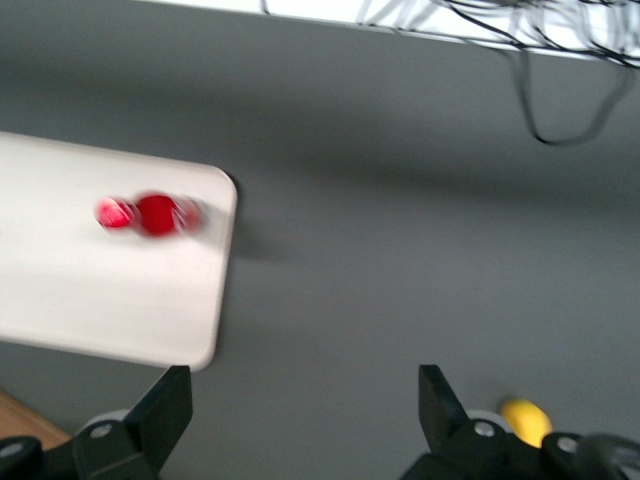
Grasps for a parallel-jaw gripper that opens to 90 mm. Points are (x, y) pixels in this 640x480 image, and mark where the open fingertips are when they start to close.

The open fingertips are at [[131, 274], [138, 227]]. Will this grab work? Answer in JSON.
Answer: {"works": false, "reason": "finger_hits_object"}

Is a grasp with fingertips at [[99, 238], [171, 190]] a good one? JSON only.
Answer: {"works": true}

